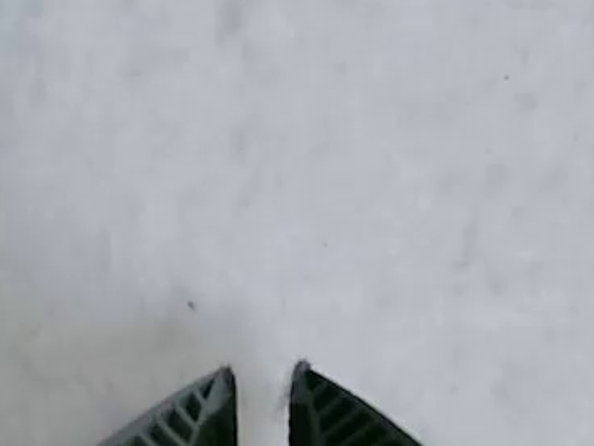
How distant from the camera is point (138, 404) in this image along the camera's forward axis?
140 millimetres

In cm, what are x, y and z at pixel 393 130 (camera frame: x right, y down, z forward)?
(2.0, -1.9, 15.6)

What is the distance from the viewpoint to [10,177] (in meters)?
0.154

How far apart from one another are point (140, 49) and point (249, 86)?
0.026 metres

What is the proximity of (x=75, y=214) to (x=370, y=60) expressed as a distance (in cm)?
7.1

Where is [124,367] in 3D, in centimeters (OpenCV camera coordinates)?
(-3.4, 2.8, 14.3)

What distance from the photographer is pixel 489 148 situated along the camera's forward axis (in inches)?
6.07

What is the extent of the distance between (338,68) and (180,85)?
3.4cm

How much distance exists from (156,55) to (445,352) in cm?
8.8

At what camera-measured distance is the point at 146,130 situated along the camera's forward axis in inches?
6.15

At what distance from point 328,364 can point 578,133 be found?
0.231 feet

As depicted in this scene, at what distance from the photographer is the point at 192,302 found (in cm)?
14.6

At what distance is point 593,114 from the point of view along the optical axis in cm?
15.6

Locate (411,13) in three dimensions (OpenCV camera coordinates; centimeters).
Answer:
(2.5, -4.6, 16.3)

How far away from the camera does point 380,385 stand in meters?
0.141

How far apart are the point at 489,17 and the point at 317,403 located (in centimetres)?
9.4

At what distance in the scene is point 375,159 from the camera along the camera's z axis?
0.154 metres

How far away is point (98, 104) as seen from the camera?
0.518 feet
